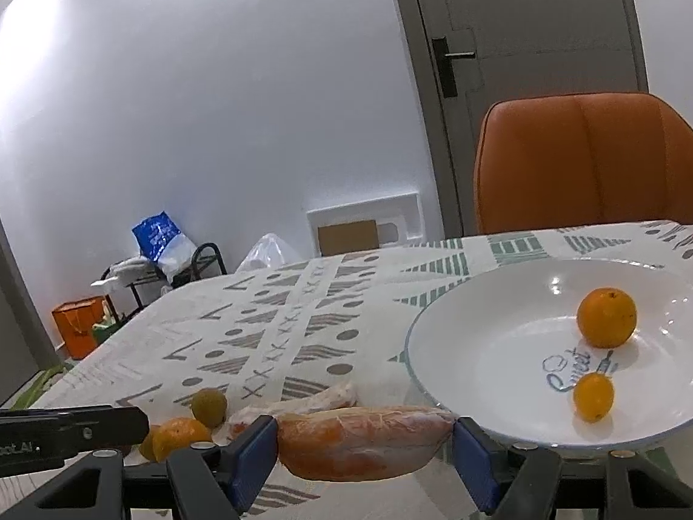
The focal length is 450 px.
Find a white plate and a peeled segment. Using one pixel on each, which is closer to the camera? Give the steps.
White plate: pixel (497, 349), depth ≈ 30.4 cm
Peeled segment: pixel (342, 445), depth ≈ 12.6 cm
Compare the depths: 12.6 < 30.4
Answer: peeled segment
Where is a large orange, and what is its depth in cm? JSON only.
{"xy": [608, 311], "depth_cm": 26.4}
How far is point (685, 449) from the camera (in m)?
0.188
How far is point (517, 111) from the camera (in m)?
0.697
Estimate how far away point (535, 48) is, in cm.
136.3
